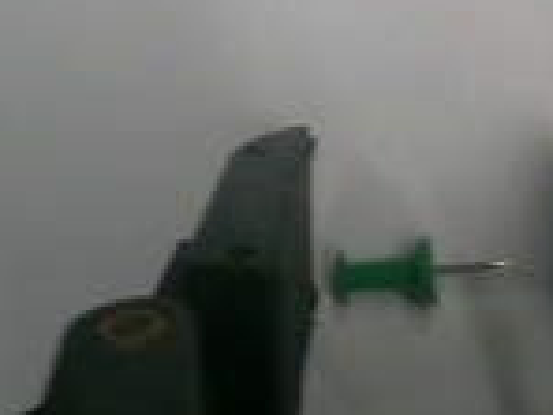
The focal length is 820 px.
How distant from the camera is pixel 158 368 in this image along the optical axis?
0.209 feet

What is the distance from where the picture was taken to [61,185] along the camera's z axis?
11.9 cm

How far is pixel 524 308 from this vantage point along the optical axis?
10.8cm

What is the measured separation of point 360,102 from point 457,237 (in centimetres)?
2.3

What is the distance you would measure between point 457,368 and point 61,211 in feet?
0.194

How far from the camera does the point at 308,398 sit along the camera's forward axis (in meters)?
0.110

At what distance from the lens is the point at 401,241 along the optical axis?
0.111m

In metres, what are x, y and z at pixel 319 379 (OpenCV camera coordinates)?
(0.006, 0.023, 0.110)

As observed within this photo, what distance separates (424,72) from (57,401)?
0.072m

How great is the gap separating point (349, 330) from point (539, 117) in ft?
0.130

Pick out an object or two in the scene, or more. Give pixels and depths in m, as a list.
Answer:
- green push pin (394,271): 0.108 m

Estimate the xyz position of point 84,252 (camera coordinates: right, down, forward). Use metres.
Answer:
(-0.026, 0.006, 0.117)

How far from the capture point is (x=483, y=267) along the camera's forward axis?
10.9 centimetres

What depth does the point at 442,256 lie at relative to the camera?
0.110 metres

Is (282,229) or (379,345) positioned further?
(379,345)

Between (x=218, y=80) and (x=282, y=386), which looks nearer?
(x=282, y=386)

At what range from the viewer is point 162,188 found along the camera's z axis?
0.117m
